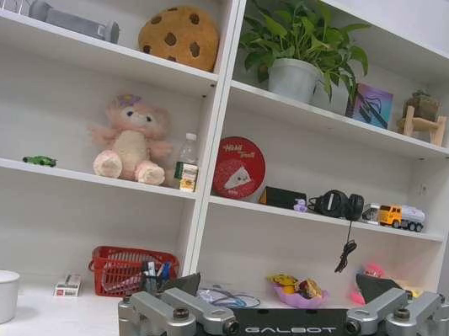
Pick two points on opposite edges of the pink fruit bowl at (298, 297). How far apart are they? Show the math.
Physical size ≈ 17.3 cm
Opposite edges: (278, 296), (325, 300)
Size in pixels = √((325 − 278)² + (300 − 296)²) = 47 px
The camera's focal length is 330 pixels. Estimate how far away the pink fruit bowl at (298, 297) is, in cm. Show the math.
Distance = focal length × physical size / size in pixels = 330 × 17.3 / 47 = 121.5 cm
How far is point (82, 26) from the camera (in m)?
0.876
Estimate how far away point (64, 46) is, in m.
0.874
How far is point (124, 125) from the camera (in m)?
0.998
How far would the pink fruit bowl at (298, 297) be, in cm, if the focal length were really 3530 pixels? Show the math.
Distance = focal length × physical size / size in pixels = 3530 × 17.3 / 47 = 1299.3 cm
